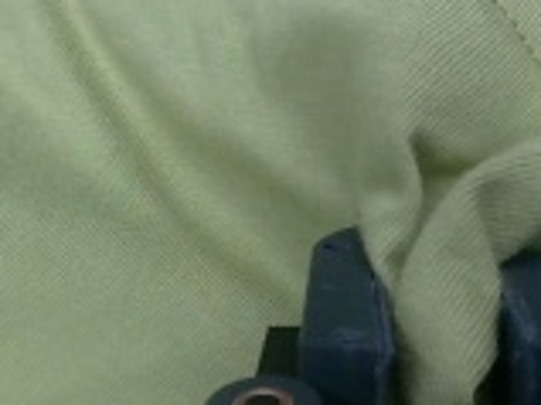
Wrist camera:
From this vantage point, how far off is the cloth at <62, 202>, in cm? 15.9 cm
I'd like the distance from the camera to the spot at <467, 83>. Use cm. 8.6 cm
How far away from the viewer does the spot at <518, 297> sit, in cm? 7.7 cm
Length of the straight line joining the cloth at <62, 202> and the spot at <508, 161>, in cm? 10.4 cm
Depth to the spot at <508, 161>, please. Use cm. 8.1 cm
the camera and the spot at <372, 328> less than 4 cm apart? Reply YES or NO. NO
